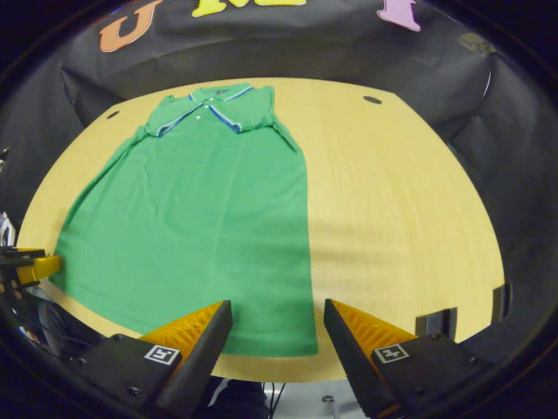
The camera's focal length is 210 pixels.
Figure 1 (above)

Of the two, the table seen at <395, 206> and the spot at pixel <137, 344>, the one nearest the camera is the spot at pixel <137, 344>.
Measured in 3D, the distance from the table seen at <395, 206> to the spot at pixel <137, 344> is 11.7 inches.
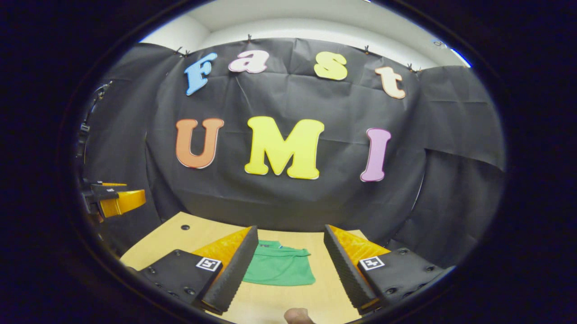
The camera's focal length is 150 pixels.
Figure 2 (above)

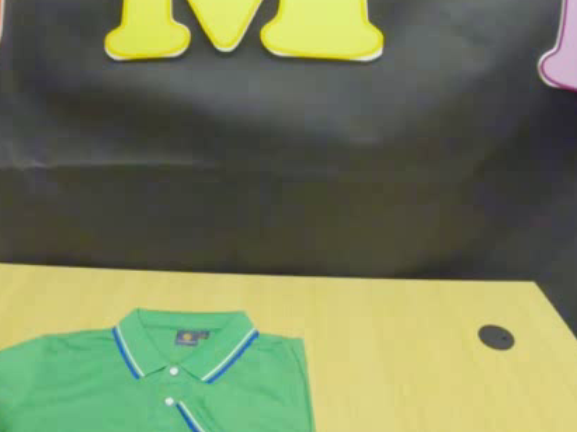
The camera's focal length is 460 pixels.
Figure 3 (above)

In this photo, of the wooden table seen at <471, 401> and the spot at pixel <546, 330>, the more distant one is the spot at pixel <546, 330>.
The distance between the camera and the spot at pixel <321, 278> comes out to 26.5 inches.
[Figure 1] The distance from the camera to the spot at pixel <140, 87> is 19.4 inches.
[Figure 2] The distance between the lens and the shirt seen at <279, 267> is 17.1 inches.
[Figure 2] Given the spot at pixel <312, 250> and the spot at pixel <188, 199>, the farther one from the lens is the spot at pixel <188, 199>.
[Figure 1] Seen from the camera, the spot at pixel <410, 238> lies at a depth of 8.3 inches.
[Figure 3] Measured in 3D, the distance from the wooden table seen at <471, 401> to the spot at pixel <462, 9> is 21.5 inches.
